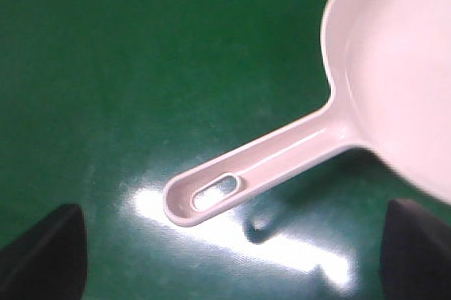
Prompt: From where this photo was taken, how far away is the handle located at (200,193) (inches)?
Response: 11.7 inches

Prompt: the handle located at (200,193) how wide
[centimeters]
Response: 2.9 centimeters

